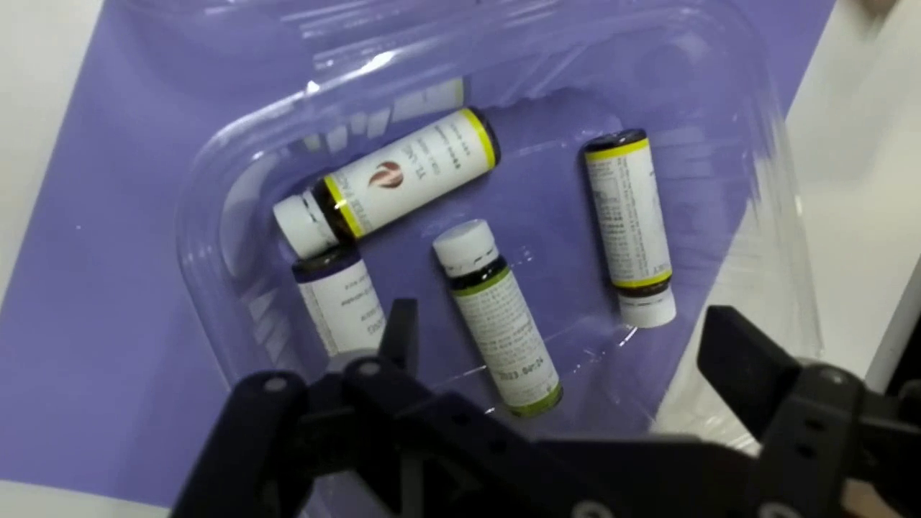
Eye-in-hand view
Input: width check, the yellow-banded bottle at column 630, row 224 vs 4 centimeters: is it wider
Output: No.
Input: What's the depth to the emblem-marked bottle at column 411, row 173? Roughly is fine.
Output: 18 centimeters.
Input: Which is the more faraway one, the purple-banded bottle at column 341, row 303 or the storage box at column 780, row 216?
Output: The storage box.
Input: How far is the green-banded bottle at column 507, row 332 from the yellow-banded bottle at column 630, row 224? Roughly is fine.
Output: 6 centimeters.
